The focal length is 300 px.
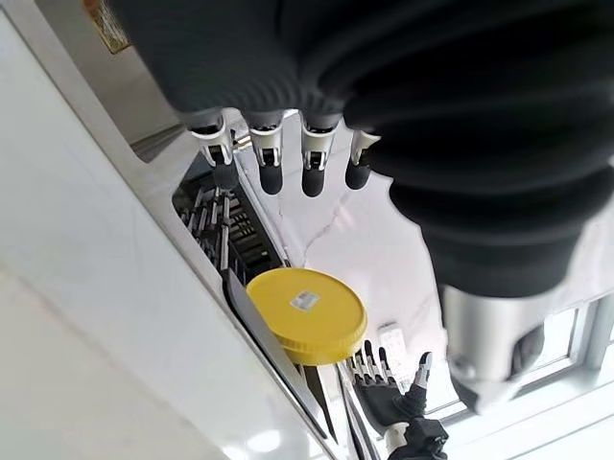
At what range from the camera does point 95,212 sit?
100 millimetres

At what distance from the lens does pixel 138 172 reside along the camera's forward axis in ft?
0.461

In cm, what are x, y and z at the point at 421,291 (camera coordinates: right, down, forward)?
(32.0, 13.1, 88.5)

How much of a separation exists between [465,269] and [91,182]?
0.120 metres

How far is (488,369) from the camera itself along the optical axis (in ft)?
0.276

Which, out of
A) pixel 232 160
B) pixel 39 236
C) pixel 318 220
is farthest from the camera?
pixel 318 220

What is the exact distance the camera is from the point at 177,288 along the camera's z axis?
13.4 centimetres

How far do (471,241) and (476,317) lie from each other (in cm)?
2.4

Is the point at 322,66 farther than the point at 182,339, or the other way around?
the point at 182,339

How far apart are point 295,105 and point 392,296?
852 mm

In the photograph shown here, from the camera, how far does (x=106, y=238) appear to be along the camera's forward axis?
0.100m

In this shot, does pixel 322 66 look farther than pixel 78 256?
No

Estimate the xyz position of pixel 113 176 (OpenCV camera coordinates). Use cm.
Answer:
(-7.9, -2.8, 11.8)

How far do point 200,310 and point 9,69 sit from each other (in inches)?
4.27

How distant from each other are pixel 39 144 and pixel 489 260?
0.405ft

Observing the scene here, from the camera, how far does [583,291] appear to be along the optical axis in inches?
39.84

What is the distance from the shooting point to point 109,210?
0.108 m

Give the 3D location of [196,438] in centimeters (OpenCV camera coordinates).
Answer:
(-4.5, 7.4, 11.5)

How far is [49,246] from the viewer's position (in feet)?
0.261

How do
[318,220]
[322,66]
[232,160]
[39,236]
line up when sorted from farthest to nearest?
[318,220] > [232,160] > [39,236] > [322,66]

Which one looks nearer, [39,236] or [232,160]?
[39,236]

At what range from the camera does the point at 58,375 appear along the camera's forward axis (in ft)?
0.287

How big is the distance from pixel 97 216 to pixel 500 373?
0.134 metres
